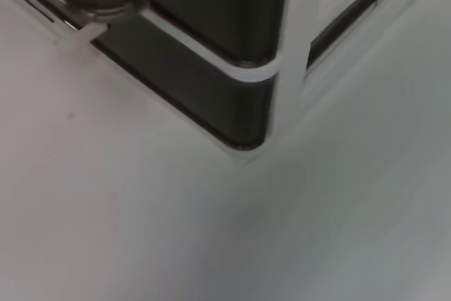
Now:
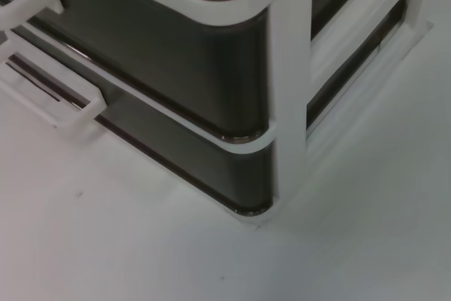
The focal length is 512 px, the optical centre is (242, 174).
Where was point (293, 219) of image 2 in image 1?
[281, 158]
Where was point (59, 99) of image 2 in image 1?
[53, 20]
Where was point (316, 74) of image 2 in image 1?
[324, 11]
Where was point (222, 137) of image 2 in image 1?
[228, 59]
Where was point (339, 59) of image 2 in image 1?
[345, 1]
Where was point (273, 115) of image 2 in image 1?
[281, 45]
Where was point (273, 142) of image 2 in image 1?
[277, 75]
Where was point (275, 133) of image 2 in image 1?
[280, 65]
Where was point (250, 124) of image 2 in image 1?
[259, 50]
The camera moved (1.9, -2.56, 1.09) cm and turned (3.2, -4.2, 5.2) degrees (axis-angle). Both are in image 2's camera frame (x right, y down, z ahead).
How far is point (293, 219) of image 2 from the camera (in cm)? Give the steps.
Match in image 1: (281, 158)
Lens distortion: small
Without the rotation = (281, 158) rotated by (-3.2, 4.2, -5.2) degrees = (319, 181)
Parallax in y = 181 − 219 = -38 px
Pixels from centre = 181 − 174 = 7 px
Depth = (focal length × move down − pixels from centre × move ahead) / parallax = (512 × (-2.56) − 7 × 1.09) / (-38) = (-1310.72 − 7.63) / (-38) = -1318.35 / (-38) = 34.7 cm
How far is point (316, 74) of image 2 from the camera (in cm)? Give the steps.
Match in image 1: (324, 11)
Lens distortion: small
Without the rotation = (324, 11) rotated by (-3.2, 4.2, -5.2) degrees = (347, 32)
Parallax in y = 32 − 74 = -42 px
Pixels from centre = 32 − 174 = -142 px
Depth = (focal length × move down − pixels from centre × move ahead) / parallax = (512 × (-2.56) − (-142) × 1.09) / (-42) = (-1310.72 − (-154.78)) / (-42) = -1155.94 / (-42) = 27.5 cm
